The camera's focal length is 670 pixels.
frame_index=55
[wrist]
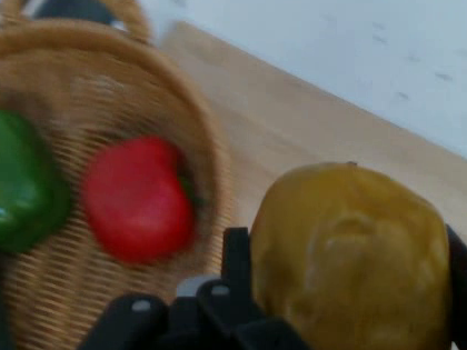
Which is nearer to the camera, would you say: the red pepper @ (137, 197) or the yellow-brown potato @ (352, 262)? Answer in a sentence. Comparing how far the red pepper @ (137, 197) and the yellow-brown potato @ (352, 262) are from the camera, the nearer is the yellow-brown potato.
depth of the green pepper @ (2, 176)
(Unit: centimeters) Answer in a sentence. The green pepper @ (2, 176) sits 43.0 cm from the camera.
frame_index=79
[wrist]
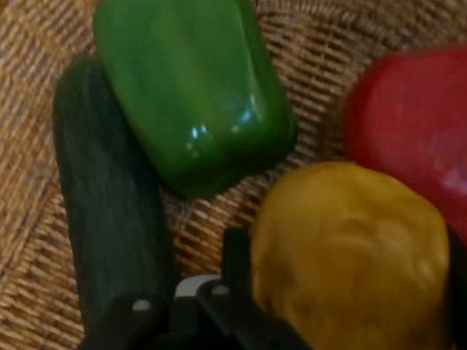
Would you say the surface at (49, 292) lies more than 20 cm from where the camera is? yes
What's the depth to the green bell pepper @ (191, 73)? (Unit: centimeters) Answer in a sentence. Seen from the camera, the green bell pepper @ (191, 73) lies at a depth of 26.3 cm.
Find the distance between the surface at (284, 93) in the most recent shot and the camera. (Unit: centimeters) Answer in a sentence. From the lens, the surface at (284, 93) in the most recent shot is about 27.3 cm away.
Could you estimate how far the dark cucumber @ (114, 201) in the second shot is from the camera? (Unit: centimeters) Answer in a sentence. The dark cucumber @ (114, 201) in the second shot appears at a camera distance of 28.2 cm.
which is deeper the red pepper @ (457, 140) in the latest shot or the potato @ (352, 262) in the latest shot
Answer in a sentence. When the red pepper @ (457, 140) in the latest shot and the potato @ (352, 262) in the latest shot are compared by camera distance, the farther is the red pepper.
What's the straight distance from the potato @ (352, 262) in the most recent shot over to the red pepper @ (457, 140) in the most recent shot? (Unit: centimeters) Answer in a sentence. The segment joining the potato @ (352, 262) in the most recent shot and the red pepper @ (457, 140) in the most recent shot has a length of 9.3 cm.
